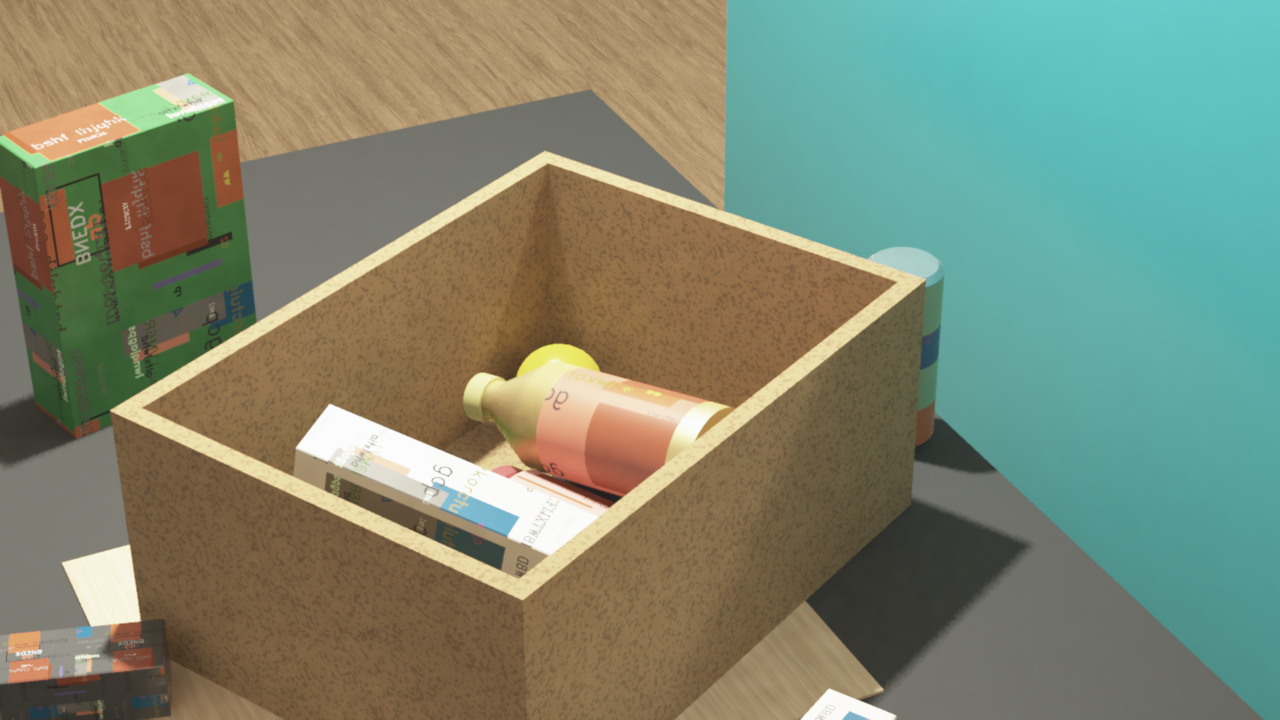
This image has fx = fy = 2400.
**In the actual world, the bottle @ x=590, y=423 is how far from the point at x=1124, y=319? A rough figure will do.**
0.5 m

**Which is further off, the point at x=1124, y=319 or the bottle @ x=590, y=423?**
the point at x=1124, y=319

**Estimate the distance from the camera to the box @ x=126, y=244. A rough figure will do.**
1.6 m

**Estimate how far from the lens the point at x=885, y=349 is. A rough figure will do.**
1.5 m

**Identify the one closer to the camera: the point at x=94, y=373 or the point at x=138, y=529.**
the point at x=138, y=529

